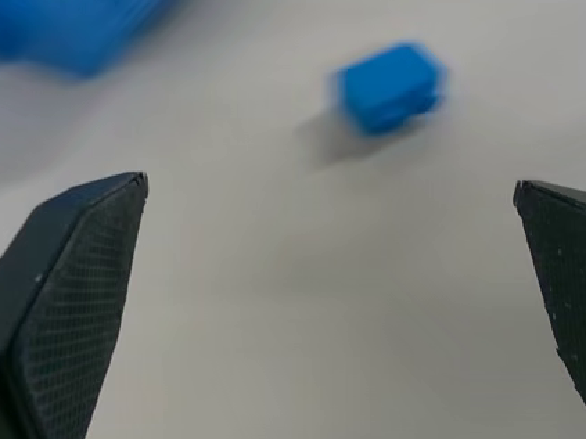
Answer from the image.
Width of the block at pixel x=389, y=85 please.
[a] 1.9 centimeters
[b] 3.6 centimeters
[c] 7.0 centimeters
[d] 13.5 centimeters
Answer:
[b] 3.6 centimeters
